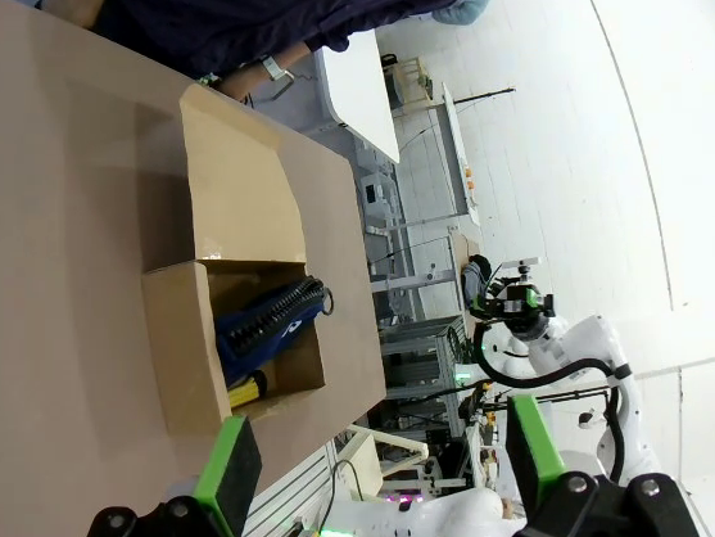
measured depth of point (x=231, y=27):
23.3 inches
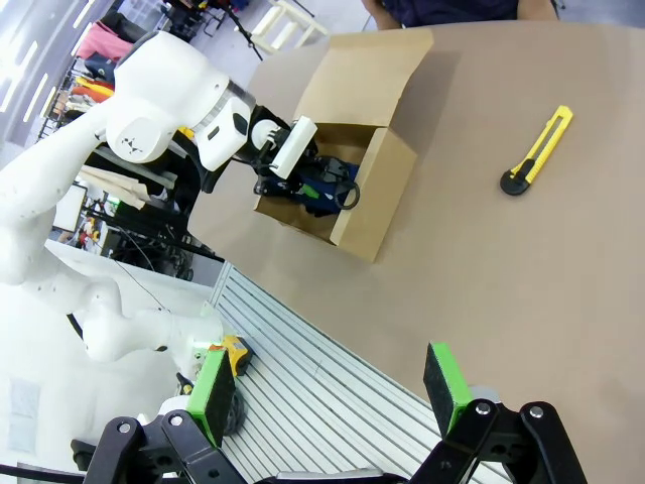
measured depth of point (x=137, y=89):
14.6 inches
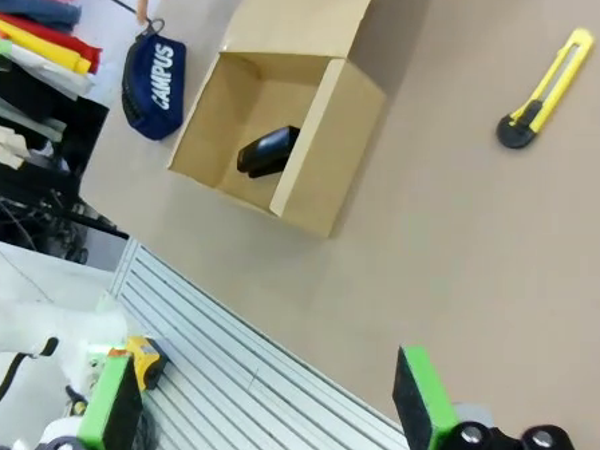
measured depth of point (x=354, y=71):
19.6 inches
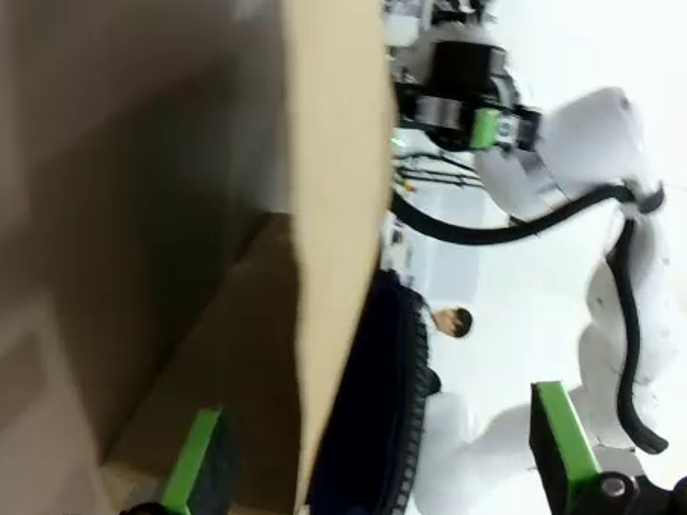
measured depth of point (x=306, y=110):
4.6 inches
